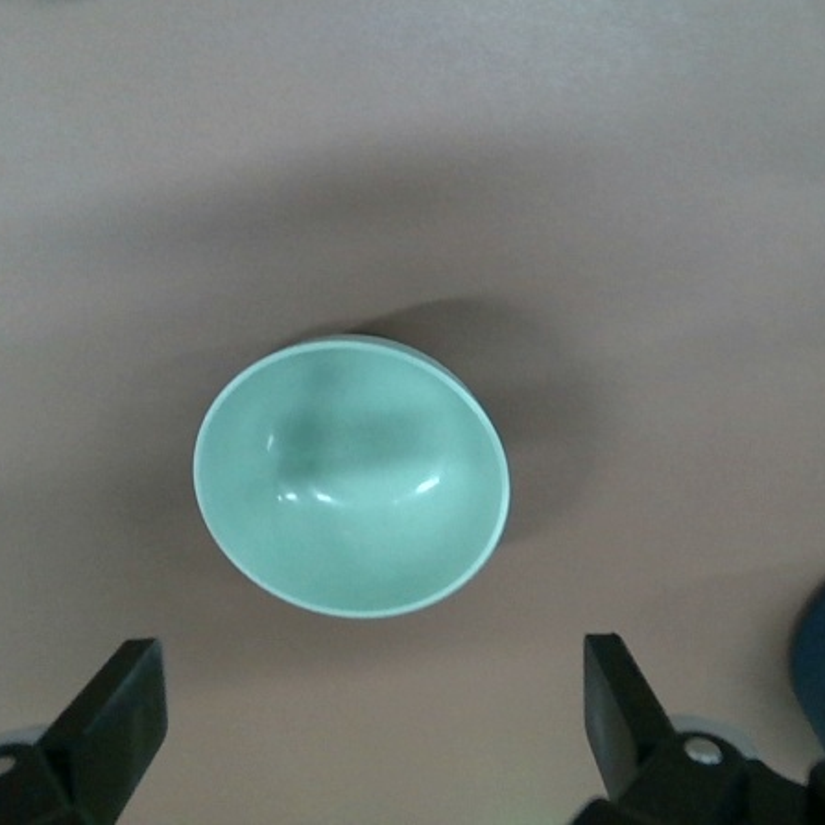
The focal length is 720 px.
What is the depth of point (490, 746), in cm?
43.1
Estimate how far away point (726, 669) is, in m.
0.399
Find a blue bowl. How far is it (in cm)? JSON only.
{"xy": [351, 473], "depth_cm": 35.6}
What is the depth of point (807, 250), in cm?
30.7
